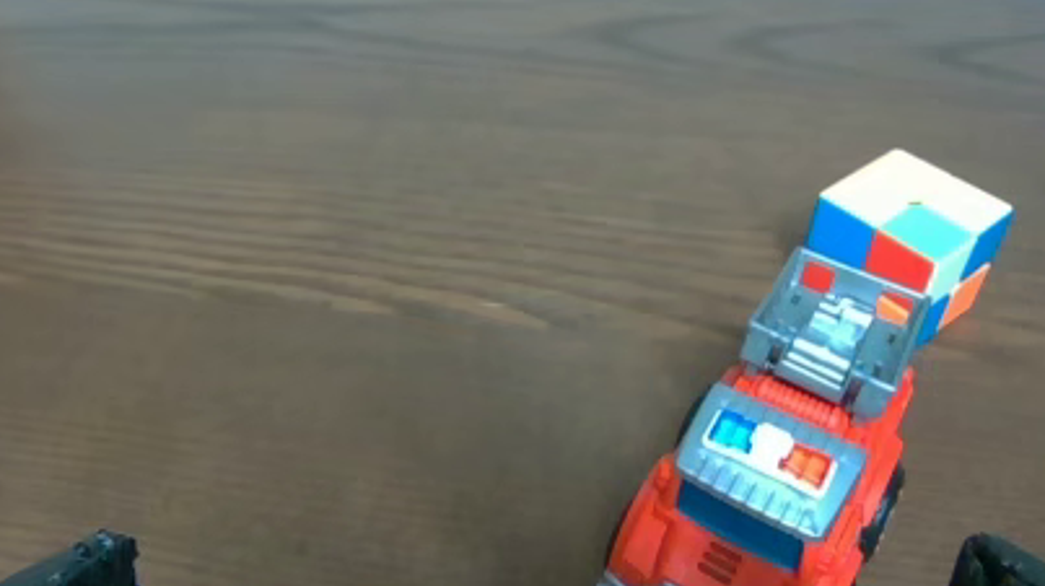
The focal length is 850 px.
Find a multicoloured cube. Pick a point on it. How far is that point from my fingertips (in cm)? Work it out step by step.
Where the fingertips would meet: at (521, 582), depth ~ 9.5 cm
Multicoloured cube: at (906, 221), depth ~ 29.4 cm
Ahead = object depth - fingertip depth = 29.4 - 9.5 = 19.9 cm
Right of the fingertips ~ 13.3 cm
Down from the fingertips ~ -5.6 cm
Straight-line distance = sqrt(ahead**2 + right**2 + down**2) = sqrt(19.9**2 + 13.3**2 + (-5.6)**2) = 24.6 cm
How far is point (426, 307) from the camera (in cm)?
33.8
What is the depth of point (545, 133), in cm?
43.1
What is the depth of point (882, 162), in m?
0.32
